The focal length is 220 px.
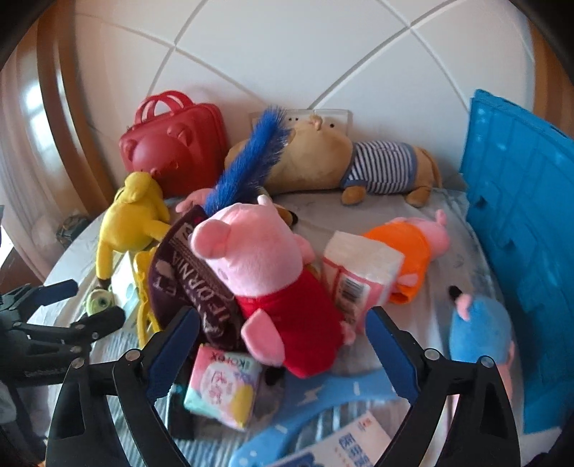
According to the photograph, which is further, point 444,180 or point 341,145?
point 444,180

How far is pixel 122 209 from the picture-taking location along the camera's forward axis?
346mm

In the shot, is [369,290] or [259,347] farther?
[369,290]

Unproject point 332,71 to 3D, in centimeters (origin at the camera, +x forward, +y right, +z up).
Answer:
(38.6, 11.6, 40.5)

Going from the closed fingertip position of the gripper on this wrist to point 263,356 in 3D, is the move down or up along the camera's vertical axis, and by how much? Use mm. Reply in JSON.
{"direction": "down", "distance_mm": 44}

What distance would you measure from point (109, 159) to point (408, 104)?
3.310 feet

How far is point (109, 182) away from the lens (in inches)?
25.64

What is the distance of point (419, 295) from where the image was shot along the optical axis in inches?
11.06

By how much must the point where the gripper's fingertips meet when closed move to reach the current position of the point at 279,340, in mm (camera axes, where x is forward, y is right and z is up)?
(37, -3, -39)

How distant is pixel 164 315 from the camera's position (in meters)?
0.23

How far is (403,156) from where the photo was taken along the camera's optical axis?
38.8 cm

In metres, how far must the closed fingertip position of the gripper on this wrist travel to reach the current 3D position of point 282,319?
0.06

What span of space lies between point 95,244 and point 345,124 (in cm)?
75.4

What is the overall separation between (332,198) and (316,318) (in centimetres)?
33.7

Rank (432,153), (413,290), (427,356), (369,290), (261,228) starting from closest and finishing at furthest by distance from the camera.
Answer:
1. (427,356)
2. (261,228)
3. (369,290)
4. (413,290)
5. (432,153)

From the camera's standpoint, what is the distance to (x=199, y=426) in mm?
188

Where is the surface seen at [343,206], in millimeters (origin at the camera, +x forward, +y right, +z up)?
(455, 132, 84)

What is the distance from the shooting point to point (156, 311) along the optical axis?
0.23 metres

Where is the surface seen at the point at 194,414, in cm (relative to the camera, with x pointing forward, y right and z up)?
(19.7, -10.9, -20.9)

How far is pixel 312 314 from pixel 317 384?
0.10 meters

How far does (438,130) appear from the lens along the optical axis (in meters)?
0.42

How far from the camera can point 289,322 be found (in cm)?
18.6

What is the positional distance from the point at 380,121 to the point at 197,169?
461mm

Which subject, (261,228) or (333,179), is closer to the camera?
(261,228)

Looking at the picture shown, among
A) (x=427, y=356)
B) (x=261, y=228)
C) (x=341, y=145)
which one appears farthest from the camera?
(x=341, y=145)

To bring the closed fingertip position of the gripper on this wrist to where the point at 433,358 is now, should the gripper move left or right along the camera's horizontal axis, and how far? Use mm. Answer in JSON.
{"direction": "right", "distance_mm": 57}

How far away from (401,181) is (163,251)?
0.46 metres
